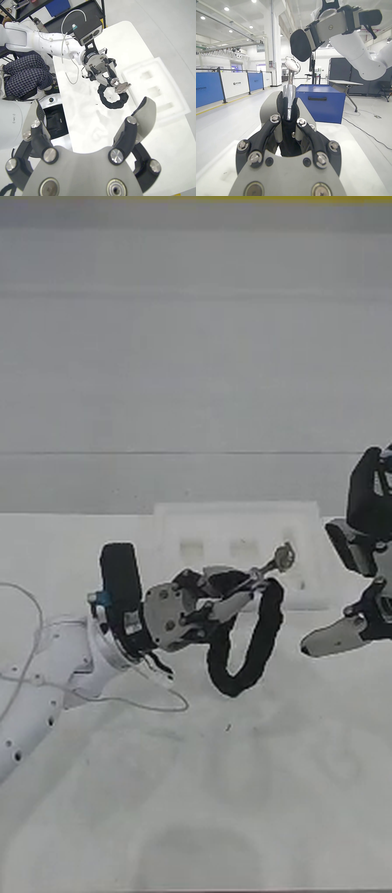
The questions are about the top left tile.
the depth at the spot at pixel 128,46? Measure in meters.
0.551 meters
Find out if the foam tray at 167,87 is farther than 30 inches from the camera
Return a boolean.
false
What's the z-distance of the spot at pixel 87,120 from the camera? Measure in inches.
20.1 inches
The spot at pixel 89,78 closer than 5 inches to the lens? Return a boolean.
false
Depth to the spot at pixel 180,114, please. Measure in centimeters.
42.2 centimeters
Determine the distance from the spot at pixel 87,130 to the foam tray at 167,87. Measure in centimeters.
47.1 centimeters
